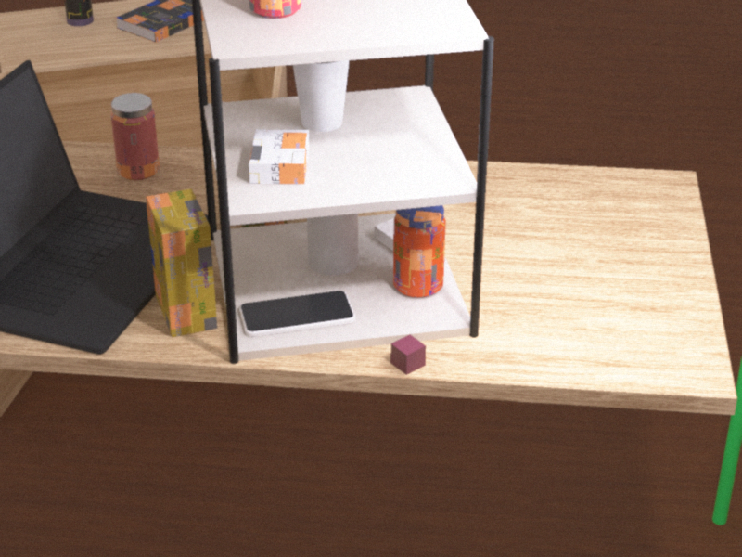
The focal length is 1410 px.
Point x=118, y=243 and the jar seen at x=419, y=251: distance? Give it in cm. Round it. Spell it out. Forty-six centimetres.
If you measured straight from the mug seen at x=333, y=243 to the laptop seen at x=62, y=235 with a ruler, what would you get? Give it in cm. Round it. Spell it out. Forty-two centimetres.
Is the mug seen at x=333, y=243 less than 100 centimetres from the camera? No.
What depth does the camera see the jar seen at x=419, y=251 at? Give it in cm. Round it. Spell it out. One hundred eighty-eight centimetres.
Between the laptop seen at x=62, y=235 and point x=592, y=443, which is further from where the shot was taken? Point x=592, y=443.
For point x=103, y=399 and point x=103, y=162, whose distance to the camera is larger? Point x=103, y=399.
